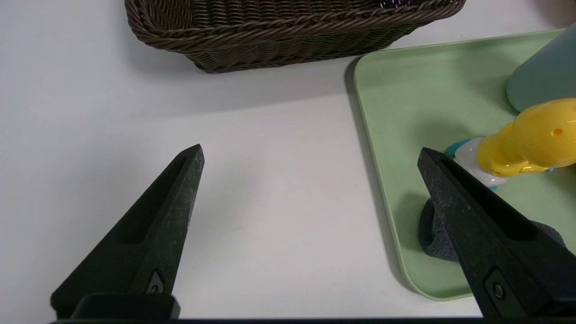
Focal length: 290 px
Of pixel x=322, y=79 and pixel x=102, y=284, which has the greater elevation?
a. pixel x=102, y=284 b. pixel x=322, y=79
a.

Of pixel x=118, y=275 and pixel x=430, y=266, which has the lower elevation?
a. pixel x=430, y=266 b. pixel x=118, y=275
a.

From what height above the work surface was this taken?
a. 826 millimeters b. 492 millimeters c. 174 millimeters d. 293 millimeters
d.

